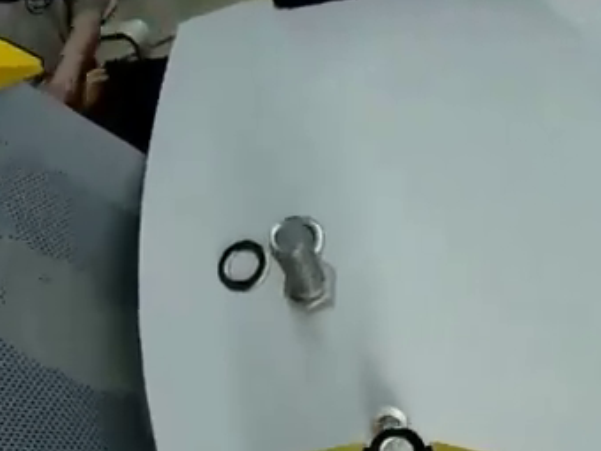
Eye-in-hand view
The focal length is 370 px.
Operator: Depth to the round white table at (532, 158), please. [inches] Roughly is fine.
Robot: Roughly 10 in.
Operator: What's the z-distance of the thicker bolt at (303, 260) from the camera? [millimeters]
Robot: The camera is 176 mm from the thicker bolt at (303, 260).
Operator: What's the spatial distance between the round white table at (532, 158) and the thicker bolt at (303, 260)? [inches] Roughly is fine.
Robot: roughly 8 in
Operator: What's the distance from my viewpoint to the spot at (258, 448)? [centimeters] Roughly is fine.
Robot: Around 19 cm.
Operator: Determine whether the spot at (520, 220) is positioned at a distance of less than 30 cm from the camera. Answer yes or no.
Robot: yes
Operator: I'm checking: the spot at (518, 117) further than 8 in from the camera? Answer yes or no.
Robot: yes
